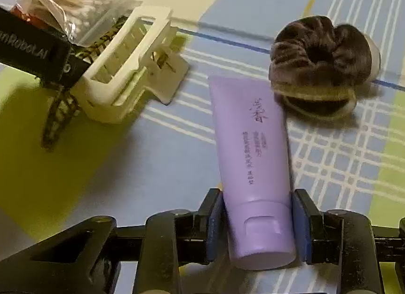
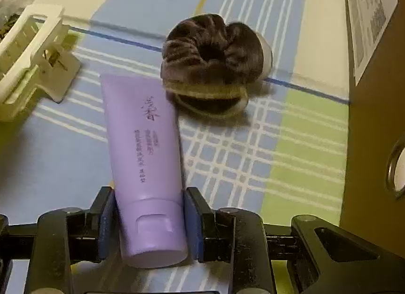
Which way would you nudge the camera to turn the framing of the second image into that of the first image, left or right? left
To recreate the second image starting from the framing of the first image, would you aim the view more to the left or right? right
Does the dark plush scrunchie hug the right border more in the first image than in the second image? yes
